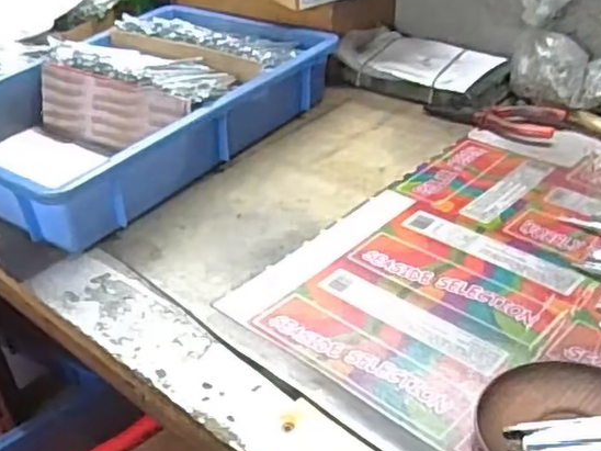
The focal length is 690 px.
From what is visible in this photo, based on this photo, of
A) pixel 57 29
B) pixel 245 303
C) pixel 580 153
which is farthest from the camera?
pixel 57 29

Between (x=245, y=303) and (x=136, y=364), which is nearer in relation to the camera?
(x=136, y=364)

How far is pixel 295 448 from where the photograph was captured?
0.435 m

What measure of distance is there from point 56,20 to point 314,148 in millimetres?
416

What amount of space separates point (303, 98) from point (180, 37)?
0.548ft

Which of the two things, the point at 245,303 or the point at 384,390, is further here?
the point at 245,303

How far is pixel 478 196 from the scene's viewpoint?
68.0cm

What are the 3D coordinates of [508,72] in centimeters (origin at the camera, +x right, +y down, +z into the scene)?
(23.9, -17.6, 84.3)

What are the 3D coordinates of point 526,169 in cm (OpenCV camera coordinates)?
(22.5, -5.5, 72.1)

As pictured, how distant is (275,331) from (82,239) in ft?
0.679

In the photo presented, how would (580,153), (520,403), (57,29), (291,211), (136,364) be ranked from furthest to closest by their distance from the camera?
(57,29) → (580,153) → (291,211) → (136,364) → (520,403)

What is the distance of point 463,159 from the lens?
0.745m

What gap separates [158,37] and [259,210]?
12.24 inches

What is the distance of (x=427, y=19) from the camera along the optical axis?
932 mm

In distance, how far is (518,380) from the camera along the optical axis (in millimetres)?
473

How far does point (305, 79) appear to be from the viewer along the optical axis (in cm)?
81.6

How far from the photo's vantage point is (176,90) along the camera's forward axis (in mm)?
706

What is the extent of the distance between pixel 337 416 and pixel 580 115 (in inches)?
19.43

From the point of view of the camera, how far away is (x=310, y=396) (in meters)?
0.468

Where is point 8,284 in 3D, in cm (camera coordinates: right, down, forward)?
(-26.4, 5.3, 60.4)

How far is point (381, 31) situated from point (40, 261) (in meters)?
0.557

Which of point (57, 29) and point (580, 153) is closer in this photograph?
point (580, 153)

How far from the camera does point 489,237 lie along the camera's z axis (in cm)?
62.3
